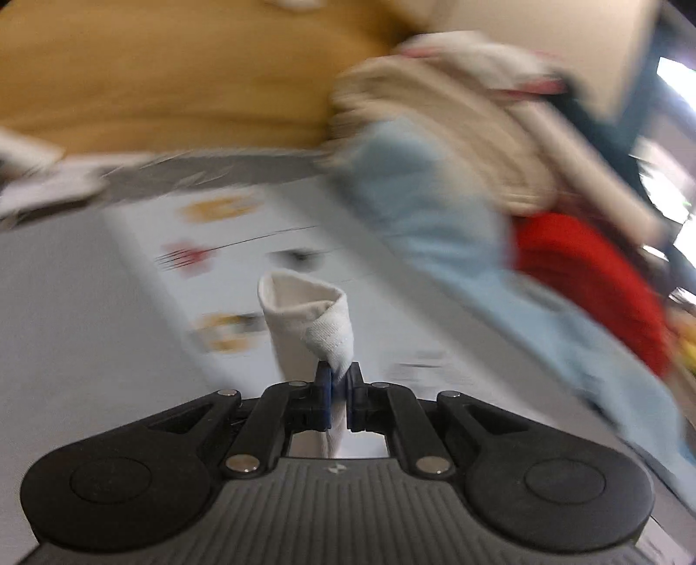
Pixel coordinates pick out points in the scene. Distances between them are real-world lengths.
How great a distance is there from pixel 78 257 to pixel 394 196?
24.02 inches

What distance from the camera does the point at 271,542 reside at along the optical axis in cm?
4.0

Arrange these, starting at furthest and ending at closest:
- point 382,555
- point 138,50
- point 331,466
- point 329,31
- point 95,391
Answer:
point 329,31 > point 138,50 > point 95,391 > point 331,466 > point 382,555

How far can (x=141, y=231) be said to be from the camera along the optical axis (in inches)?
16.05

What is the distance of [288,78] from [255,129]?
159 mm

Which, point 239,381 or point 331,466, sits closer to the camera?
point 331,466

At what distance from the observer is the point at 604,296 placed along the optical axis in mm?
526

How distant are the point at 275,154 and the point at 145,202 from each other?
46.3 centimetres

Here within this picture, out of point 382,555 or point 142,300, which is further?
point 142,300

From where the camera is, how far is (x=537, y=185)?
62.0 cm

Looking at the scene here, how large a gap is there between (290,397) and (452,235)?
62.3cm

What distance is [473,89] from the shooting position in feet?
2.09

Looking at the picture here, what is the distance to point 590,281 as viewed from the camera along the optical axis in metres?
0.54

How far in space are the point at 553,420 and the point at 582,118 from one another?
2.553 feet

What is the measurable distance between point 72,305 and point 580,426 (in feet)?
2.67

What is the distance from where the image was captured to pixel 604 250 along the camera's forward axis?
1.806 feet

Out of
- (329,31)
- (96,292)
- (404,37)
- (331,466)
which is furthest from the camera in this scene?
(404,37)

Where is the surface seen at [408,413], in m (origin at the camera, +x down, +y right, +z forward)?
(0.034, 0.019, 0.086)

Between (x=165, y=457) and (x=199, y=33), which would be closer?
(x=165, y=457)

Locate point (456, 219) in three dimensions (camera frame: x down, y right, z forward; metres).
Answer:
(-0.153, 0.242, 0.635)

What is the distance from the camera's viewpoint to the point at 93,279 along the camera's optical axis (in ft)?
1.02

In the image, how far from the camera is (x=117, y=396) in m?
0.23

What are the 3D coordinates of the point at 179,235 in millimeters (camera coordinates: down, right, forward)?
(-86, -240, 436)
